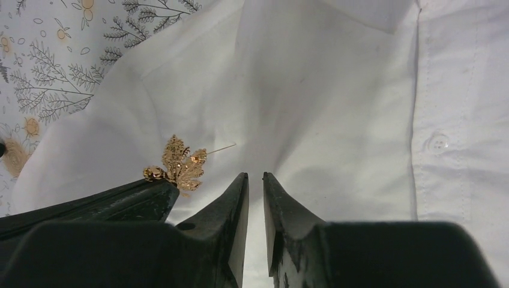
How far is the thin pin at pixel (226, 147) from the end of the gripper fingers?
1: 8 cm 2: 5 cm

2

